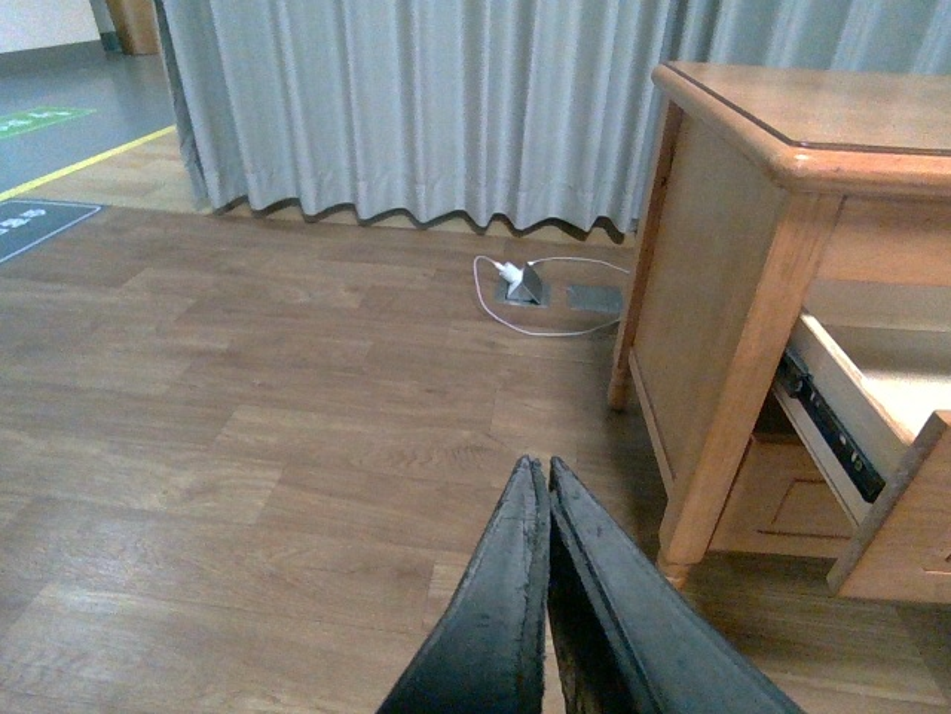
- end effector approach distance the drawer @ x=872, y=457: 20.6 cm
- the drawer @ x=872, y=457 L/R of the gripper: Right
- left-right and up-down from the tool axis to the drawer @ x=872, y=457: 23.6 cm right, 16.0 cm down
